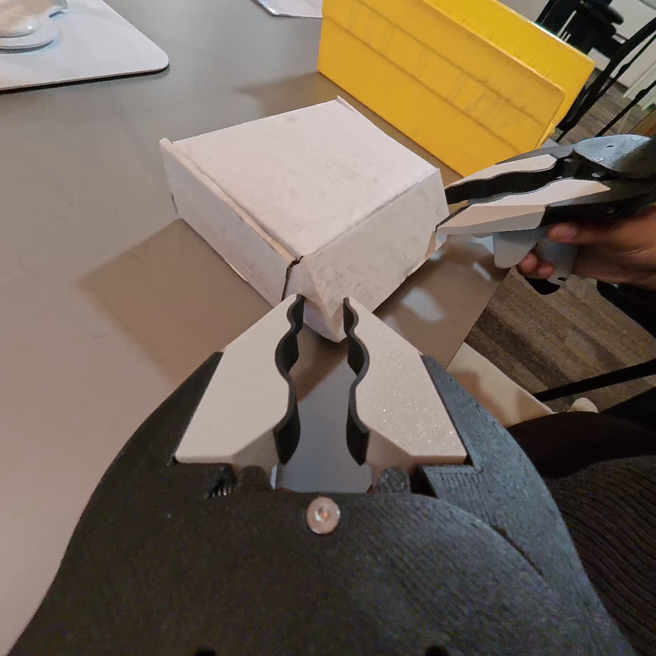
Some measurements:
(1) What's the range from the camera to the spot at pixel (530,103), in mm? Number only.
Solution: 254
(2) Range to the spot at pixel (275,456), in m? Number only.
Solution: 0.07
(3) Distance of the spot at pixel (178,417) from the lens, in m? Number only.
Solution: 0.07
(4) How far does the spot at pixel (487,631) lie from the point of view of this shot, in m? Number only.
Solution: 0.04
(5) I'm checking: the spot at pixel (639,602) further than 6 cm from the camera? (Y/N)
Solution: Y
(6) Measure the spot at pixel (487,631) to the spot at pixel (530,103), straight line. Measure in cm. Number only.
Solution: 37
